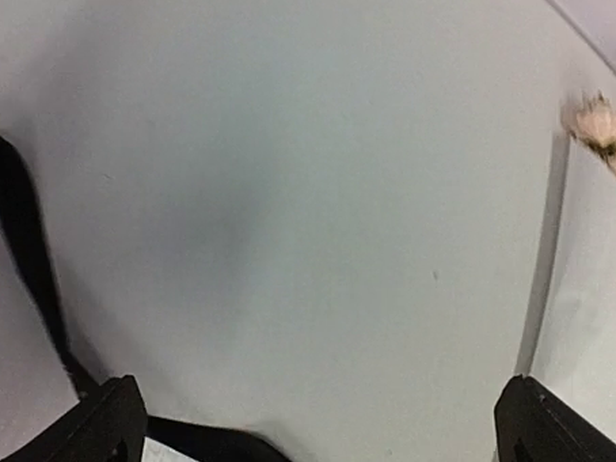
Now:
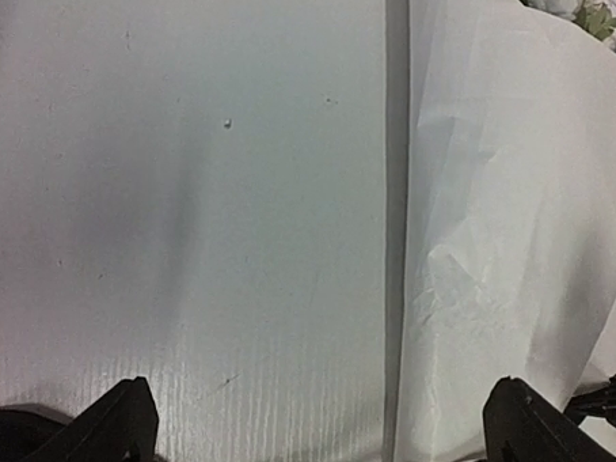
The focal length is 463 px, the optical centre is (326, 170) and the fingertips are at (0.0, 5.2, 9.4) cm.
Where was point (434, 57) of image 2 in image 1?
[574, 253]
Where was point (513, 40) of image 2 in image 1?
out of view
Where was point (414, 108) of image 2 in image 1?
[553, 287]
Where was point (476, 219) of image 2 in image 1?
[579, 377]
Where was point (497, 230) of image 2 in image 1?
[592, 387]
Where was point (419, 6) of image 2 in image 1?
[570, 211]
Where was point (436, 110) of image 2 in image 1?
[568, 292]
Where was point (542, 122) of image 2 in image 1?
out of view
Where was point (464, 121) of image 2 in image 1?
[586, 303]
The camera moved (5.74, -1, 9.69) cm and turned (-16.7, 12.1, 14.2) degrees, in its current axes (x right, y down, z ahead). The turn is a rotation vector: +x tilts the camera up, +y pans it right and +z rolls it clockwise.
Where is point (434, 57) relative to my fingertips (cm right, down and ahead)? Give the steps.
Match in image 1: (574, 253)
Lens distortion: too large to triangulate
Depth ≈ 25.7 cm
Right of the camera ≈ 6.3 cm
Down from the camera ≈ -6.5 cm
Offset = (right, down, depth) - fingertips = (6.3, -6.5, 25.7) - (0.0, 5.2, 9.4) = (6.3, -11.7, 16.3) cm
Would closing now pinch that exact spot? no
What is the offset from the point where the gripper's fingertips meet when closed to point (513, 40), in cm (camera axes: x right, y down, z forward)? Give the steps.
Match in image 1: out of view, so can't triangulate
Depth ≈ 26.0 cm
Right of the camera ≈ 11.5 cm
Down from the camera ≈ -8.0 cm
Offset = (right, down, depth) - fingertips = (11.5, -8.0, 26.0) - (0.0, 5.2, 9.4) = (11.5, -13.2, 16.6) cm
Would closing now pinch that exact spot? no
